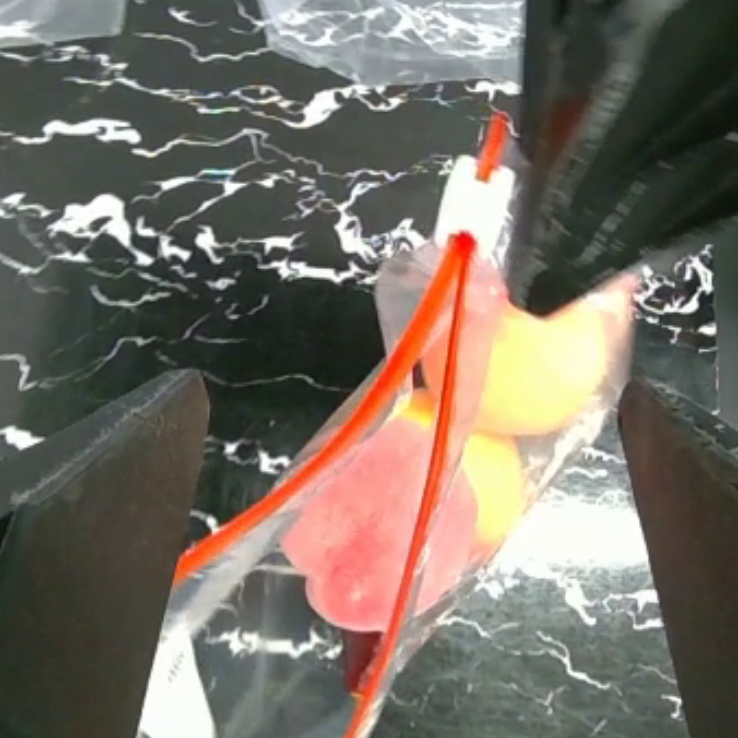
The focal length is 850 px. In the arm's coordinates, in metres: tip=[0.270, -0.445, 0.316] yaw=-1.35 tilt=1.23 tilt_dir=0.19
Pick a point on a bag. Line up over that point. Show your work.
Bag: pixel (381, 536)
Going straight down, the gripper lands at: (380, 506)
Error right in the picture ≈ 0.000 m
Error up in the picture ≈ -0.009 m
Picture right, in the arm's axes = (cos(yaw), sin(yaw)) = (cos(-1.35), sin(-1.35)) = (0.219, -0.976)
Picture up, in the arm's axes = (-sin(yaw), cos(yaw)) = (0.976, 0.219)
Move = error right × picture right + error up × picture up = 0.000 × (0.219, -0.976) + (-0.009) × (0.976, 0.219) = (-0.009, -0.002) m
New position = tip + move = (0.270, -0.445) + (-0.009, -0.002) = (0.261, -0.447) m
Length of the move = √((-0.009)² + (-0.002)²) = 0.009 m
Lined up already (within 0.02 m)? 0.009 < 0.02, so yes
